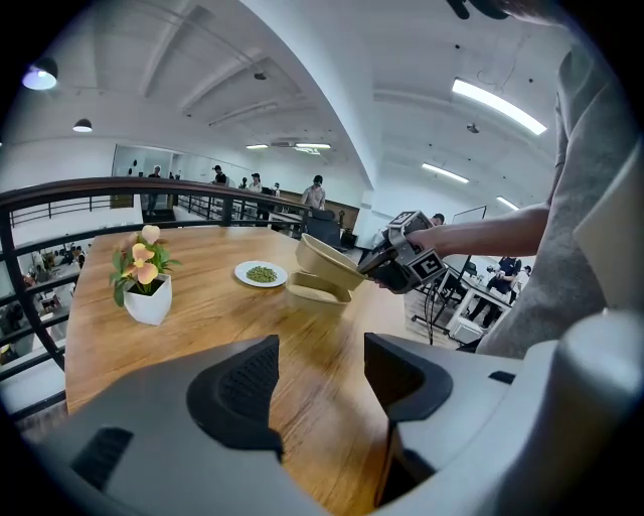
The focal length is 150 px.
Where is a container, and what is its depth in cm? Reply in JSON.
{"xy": [318, 258], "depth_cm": 31.0}
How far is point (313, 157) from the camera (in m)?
4.887
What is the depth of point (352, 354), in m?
0.259
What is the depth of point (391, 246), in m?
0.301
